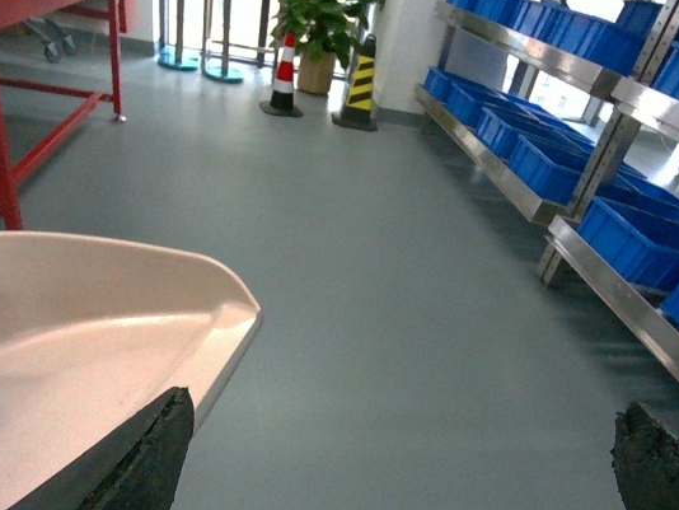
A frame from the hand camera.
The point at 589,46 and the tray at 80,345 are 226.5 centimetres apart.
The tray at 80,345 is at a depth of 26.1 centimetres.
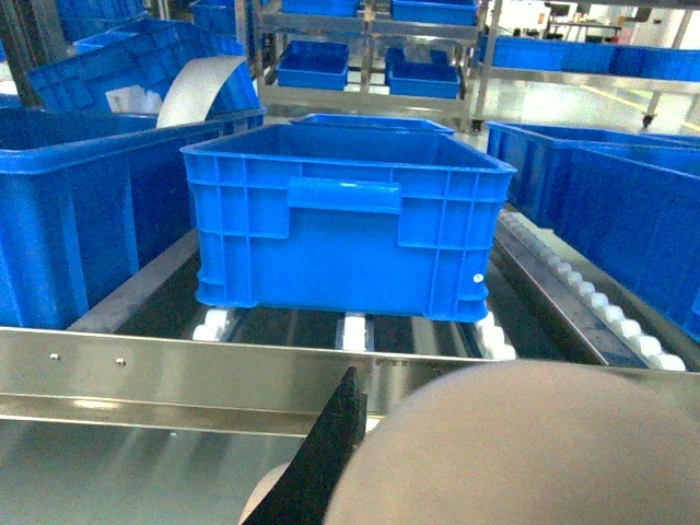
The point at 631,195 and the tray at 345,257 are 42.8 centimetres apart.
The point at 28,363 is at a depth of 38.0 centimetres.
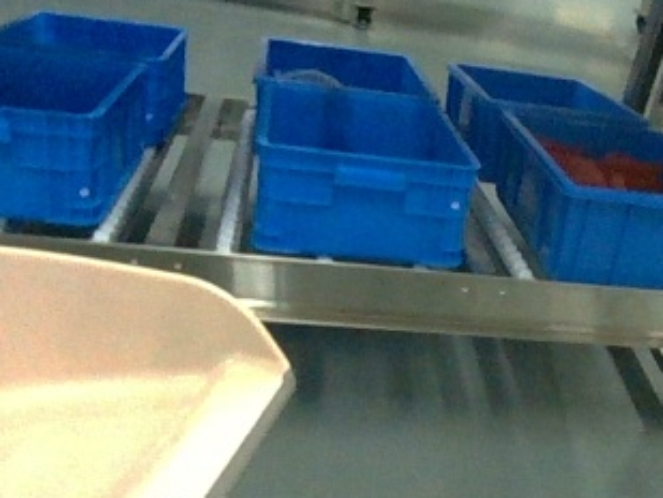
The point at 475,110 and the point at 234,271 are 84.6 centimetres apart.
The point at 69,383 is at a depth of 28.6 centimetres.
